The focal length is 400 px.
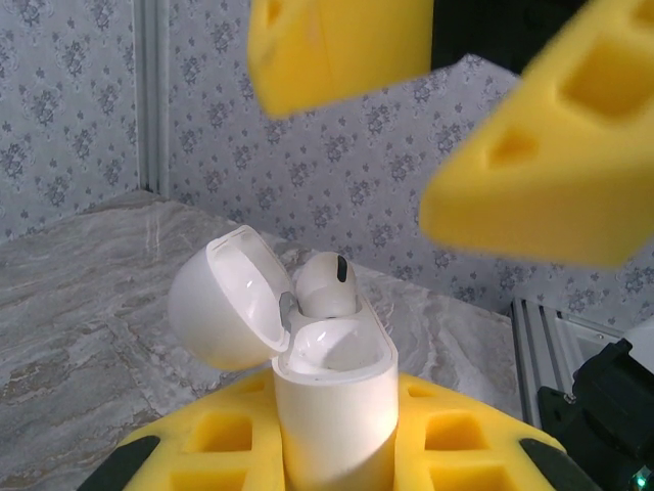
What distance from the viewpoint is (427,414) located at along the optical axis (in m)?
0.072

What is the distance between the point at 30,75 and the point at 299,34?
634 millimetres

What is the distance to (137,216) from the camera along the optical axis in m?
0.677

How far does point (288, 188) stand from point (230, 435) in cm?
69.7

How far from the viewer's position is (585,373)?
0.359 m

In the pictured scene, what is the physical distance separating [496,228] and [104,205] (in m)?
0.758

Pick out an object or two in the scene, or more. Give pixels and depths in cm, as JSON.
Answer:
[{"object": "white charging case", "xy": [337, 400], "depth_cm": 5.9}]

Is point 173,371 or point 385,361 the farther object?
point 173,371

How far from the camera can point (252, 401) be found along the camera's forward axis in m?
0.074

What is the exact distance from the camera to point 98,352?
42.2 centimetres

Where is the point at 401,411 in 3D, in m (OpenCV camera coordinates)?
(0.013, 0.030, 0.073)

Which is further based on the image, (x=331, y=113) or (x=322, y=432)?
(x=331, y=113)

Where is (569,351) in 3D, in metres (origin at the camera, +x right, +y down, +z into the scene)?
(0.350, 0.155, 0.585)

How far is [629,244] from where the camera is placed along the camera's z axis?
0.062 m

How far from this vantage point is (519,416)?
46.1 centimetres

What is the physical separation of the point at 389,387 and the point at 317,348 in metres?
0.015

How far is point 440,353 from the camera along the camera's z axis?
53.0 cm

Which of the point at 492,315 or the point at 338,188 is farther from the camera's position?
the point at 338,188
